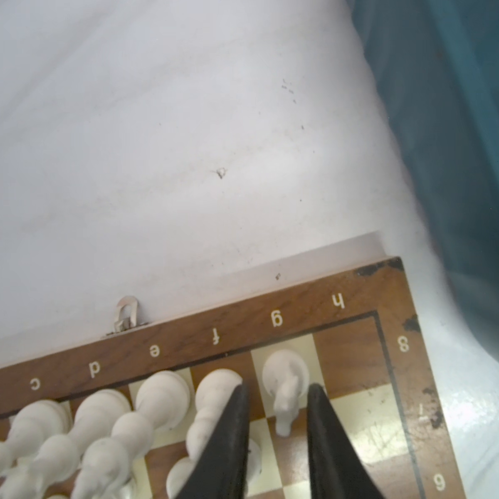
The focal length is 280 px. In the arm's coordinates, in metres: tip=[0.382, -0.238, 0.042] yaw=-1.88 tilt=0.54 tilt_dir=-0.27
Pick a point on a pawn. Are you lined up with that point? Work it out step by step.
Pawn: pixel (287, 390)
Where the gripper would land: (276, 404)
Error right in the image ≈ 0.004 m
Error up in the image ≈ 0.008 m
Image right, in the arm's axes = (cos(yaw), sin(yaw)) = (cos(-1.88), sin(-1.88)) = (-0.304, -0.953)
Image up, in the arm's axes = (-sin(yaw), cos(yaw)) = (0.953, -0.304)
Move = error right × image right + error up × image up = 0.004 × (-0.304, -0.953) + 0.008 × (0.953, -0.304) = (0.006, -0.006) m
Goal = tip + move = (0.382, -0.238) + (0.006, -0.006) = (0.388, -0.244) m
Distance to move = √(0.006² + (-0.006)²) = 0.008 m
Lined up (within 0.02 m)? 0.008 < 0.02, so yes
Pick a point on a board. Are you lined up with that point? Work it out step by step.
Board: pixel (345, 319)
Where the gripper would land: (276, 404)
Error right in the image ≈ 0.027 m
Error up in the image ≈ 0.023 m
Image right, in the arm's axes = (cos(yaw), sin(yaw)) = (cos(-1.88), sin(-1.88)) = (-0.304, -0.953)
Image up, in the arm's axes = (-sin(yaw), cos(yaw)) = (0.953, -0.304)
Move = error right × image right + error up × image up = 0.027 × (-0.304, -0.953) + 0.023 × (0.953, -0.304) = (0.014, -0.033) m
Goal = tip + move = (0.382, -0.238) + (0.014, -0.033) = (0.396, -0.271) m
Distance to move = √(0.014² + (-0.033)²) = 0.036 m
Lined up (within 0.02 m)? 0.036 ≥ 0.02, so no
